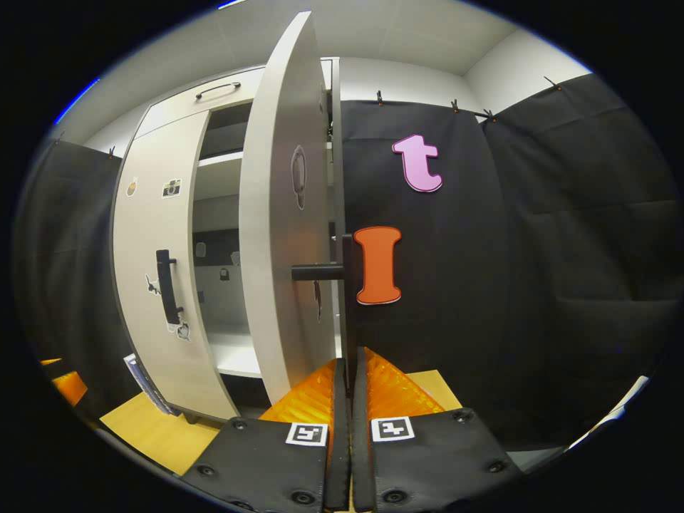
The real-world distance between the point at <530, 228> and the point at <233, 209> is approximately 61.7 centimetres.
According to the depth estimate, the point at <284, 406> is 7.6 centimetres from the camera.
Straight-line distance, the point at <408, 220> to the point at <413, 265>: 10.6 centimetres.
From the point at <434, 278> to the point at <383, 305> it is 12.7 centimetres.
